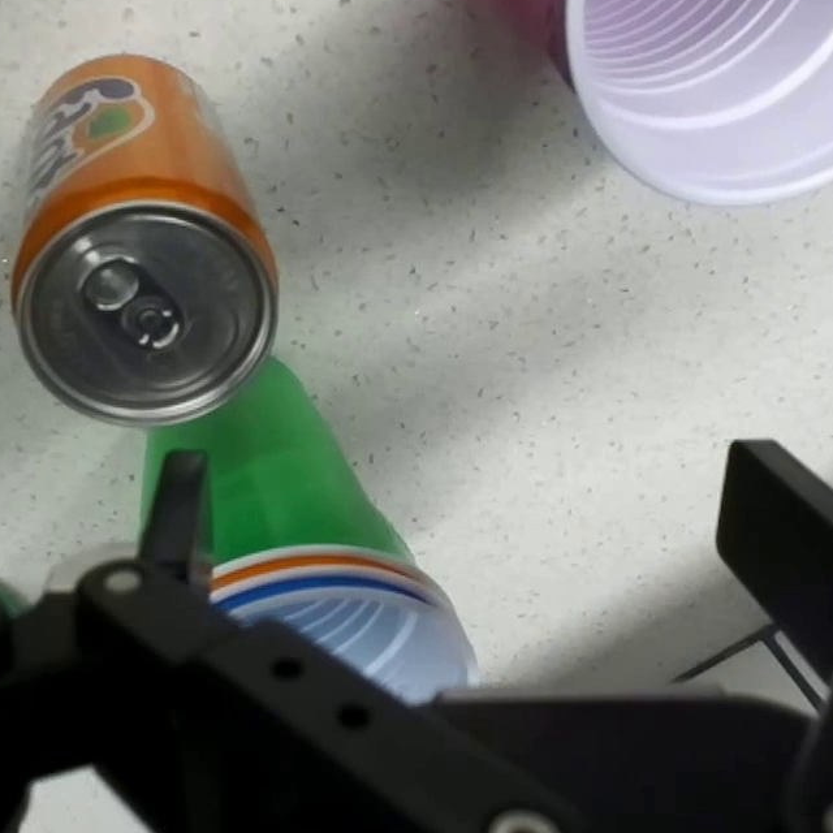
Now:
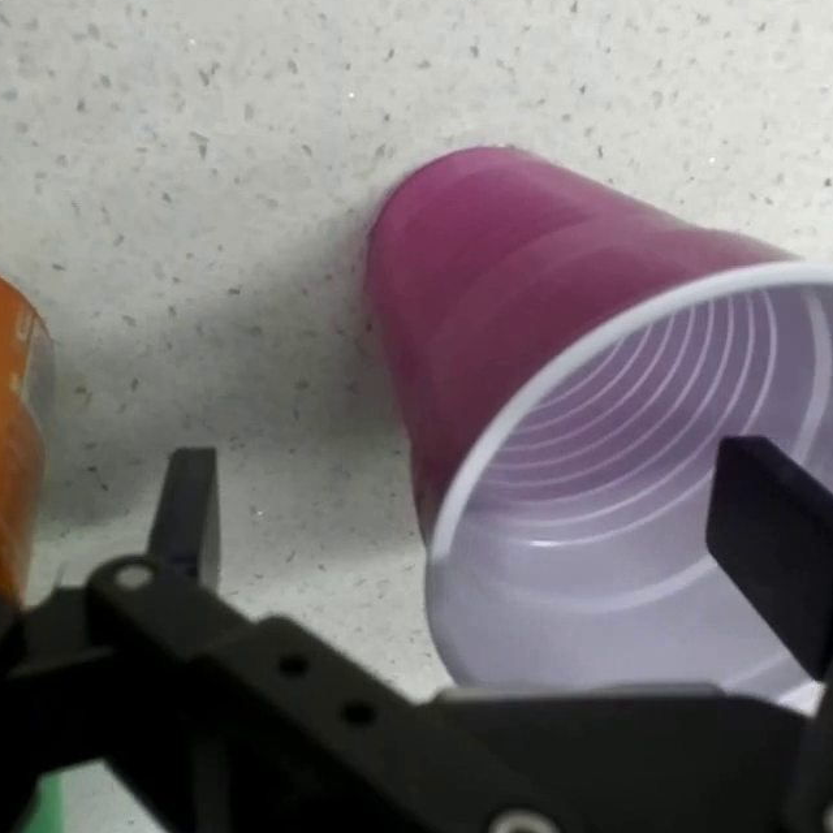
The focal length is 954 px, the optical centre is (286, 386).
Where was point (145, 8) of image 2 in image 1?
out of view
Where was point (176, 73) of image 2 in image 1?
out of view
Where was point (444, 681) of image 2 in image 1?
[647, 312]
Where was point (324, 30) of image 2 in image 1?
out of view
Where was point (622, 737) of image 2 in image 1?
on the gripper
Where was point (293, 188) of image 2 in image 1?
out of view
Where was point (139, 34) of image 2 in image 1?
out of view
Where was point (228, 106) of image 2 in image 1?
out of view
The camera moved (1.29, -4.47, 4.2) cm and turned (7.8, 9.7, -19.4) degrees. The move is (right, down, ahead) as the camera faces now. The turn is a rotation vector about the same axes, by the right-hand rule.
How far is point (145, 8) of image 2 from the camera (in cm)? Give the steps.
In image 1: out of view, so can't triangulate
Depth by eye ≈ 20.6 cm
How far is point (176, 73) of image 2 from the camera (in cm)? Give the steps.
In image 1: out of view, so can't triangulate
Depth by eye ≈ 21.4 cm
